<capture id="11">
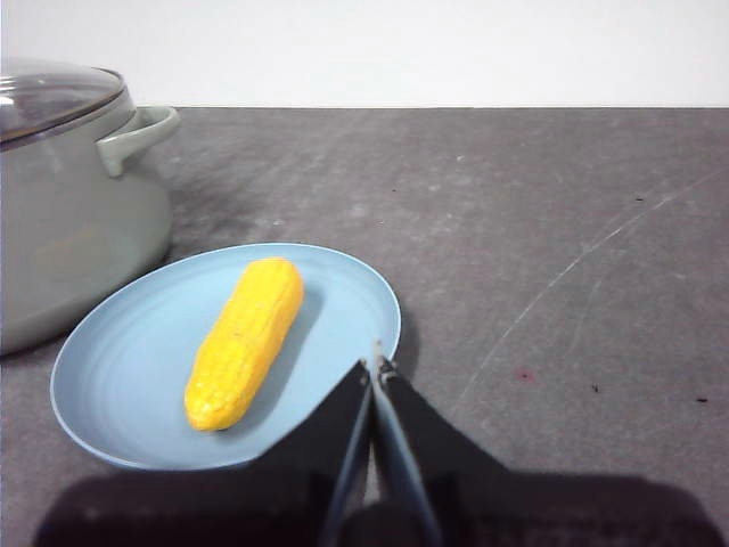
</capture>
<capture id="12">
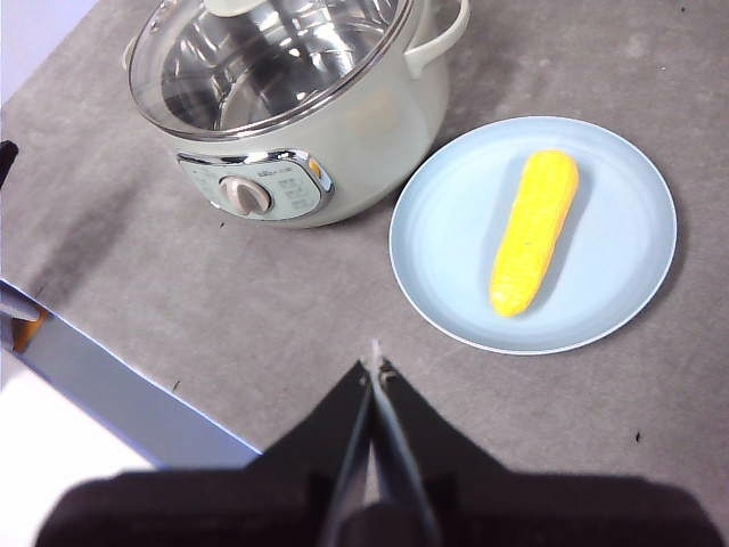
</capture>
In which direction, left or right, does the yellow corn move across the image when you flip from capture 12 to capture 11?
left
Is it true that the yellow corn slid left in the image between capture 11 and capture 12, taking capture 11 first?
no
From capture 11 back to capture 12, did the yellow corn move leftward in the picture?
no
